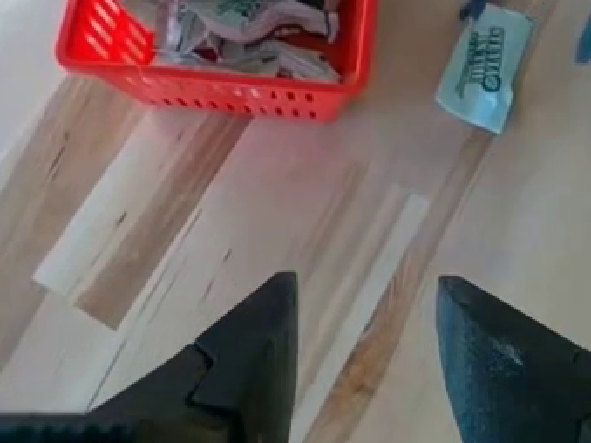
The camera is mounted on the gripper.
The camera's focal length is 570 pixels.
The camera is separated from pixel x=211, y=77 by 210 mm.
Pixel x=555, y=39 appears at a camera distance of 253 mm.
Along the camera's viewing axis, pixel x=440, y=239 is 234 mm out.
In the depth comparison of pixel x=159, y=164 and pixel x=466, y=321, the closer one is pixel x=466, y=321.
